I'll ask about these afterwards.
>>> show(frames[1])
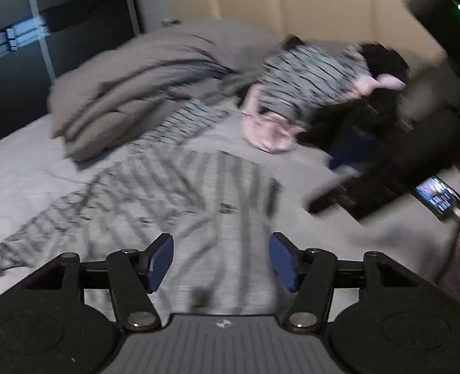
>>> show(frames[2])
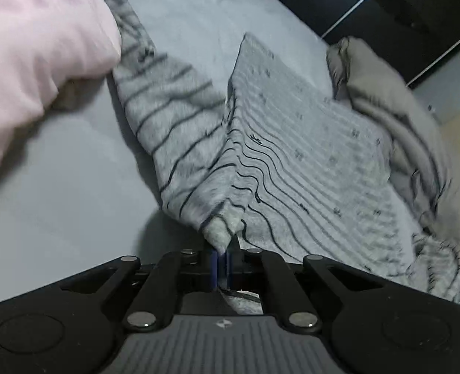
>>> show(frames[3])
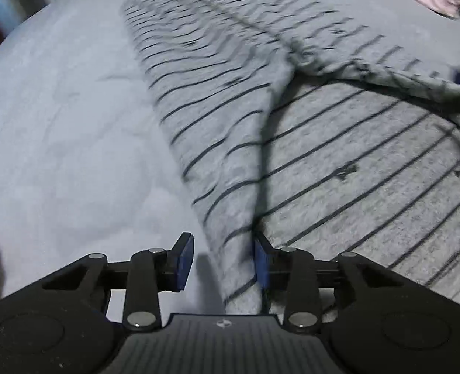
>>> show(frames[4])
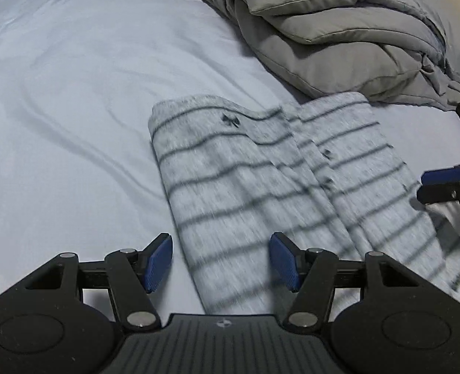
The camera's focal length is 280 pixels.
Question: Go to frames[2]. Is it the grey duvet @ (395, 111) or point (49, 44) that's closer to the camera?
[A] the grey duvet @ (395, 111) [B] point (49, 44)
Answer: [B] point (49, 44)

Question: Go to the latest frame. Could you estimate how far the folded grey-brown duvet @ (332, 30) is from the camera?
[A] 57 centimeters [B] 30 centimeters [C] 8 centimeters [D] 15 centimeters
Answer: [B] 30 centimeters

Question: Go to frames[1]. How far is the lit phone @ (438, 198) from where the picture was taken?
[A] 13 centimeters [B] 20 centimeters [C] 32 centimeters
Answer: [C] 32 centimeters

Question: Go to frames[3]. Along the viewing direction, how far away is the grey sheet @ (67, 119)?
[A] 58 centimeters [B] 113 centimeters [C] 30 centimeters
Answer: [C] 30 centimeters

